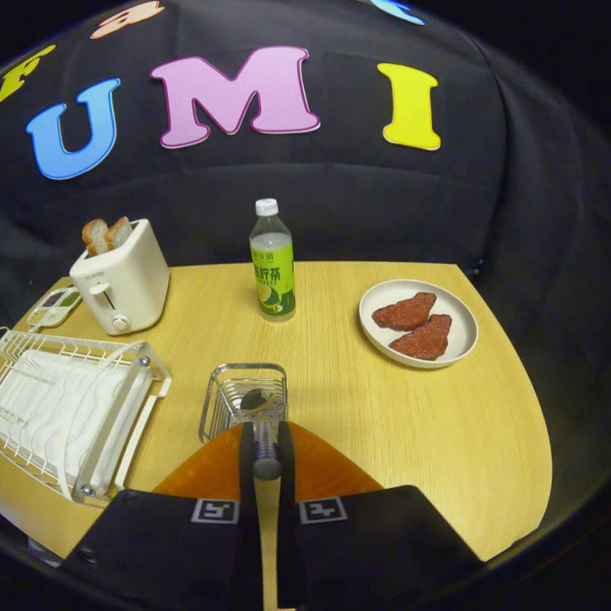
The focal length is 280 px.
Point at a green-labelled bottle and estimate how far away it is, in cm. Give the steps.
Location: (273, 267)
Edge pixels: (251, 259), (292, 257)
Size in pixels = √((292 - 251)² + (259 - 257)²) = 41 px
True size ≈ 5.7 cm
Distance from the camera = focal length × true size / size in pixels = 280 × 5.7 / 41 = 38.9 cm
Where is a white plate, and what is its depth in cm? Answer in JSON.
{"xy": [459, 316], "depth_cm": 38.3}
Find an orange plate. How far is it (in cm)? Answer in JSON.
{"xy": [332, 477], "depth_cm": 8.4}
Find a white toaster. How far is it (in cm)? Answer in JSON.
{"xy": [125, 280], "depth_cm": 39.1}
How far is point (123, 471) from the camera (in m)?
0.247
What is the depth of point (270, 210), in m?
0.334
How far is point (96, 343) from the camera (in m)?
0.339
